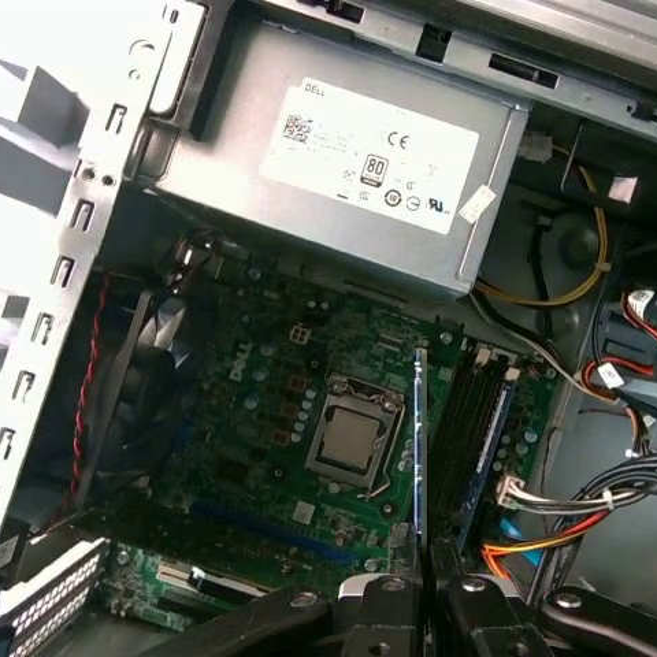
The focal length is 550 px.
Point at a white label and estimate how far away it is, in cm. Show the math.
Position in the image: (355, 149)
Edge pixels: (276, 124), (463, 185)
Span in the image = √((463 − 276)² + (185 − 124)²) = 197 px
Real span ≈ 7.8 cm
Depth = focal length × real span / span in the image = 550 × 7.8 / 197 = 21.8 cm
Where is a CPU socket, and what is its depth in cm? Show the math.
Position in the image: (360, 418)
Edge pixels: (342, 482), (369, 385)
Span in the image = √((369 − 342)² + (482 − 385)²) = 101 px
Real span ≈ 6.5 cm
Depth = focal length × real span / span in the image = 550 × 6.5 / 101 = 35.4 cm
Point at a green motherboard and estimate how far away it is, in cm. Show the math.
Position in the image: (282, 489)
Edge pixels: (226, 574), (325, 289)
Span in the image = √((325 − 226)² + (574 − 289)²) = 302 px
Real span ≈ 17.7 cm
Depth = focal length × real span / span in the image = 550 × 17.7 / 302 = 32.2 cm
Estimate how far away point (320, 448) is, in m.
0.347
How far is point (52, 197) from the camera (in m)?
0.354
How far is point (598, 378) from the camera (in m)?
0.330
